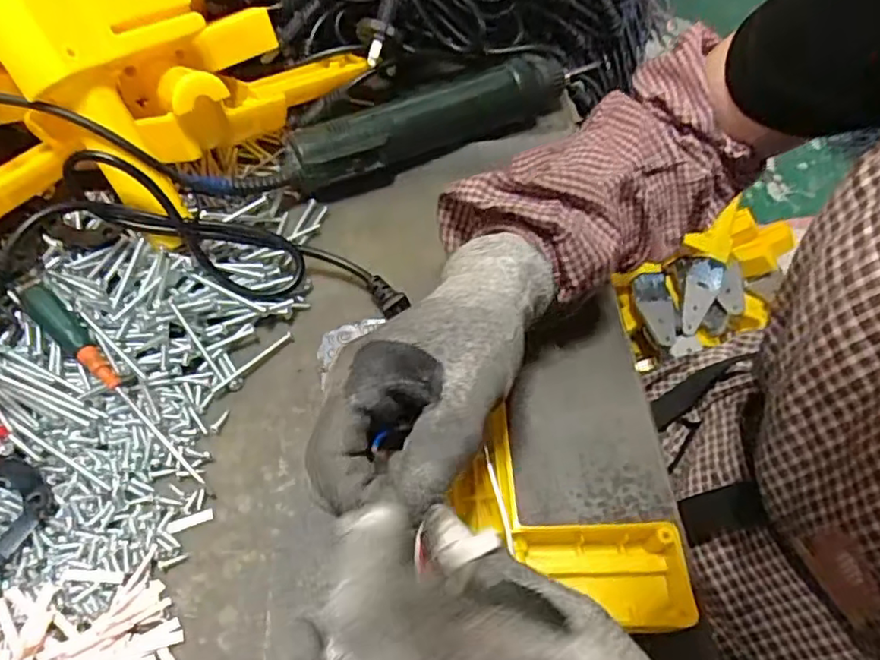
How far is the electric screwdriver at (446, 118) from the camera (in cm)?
43.8
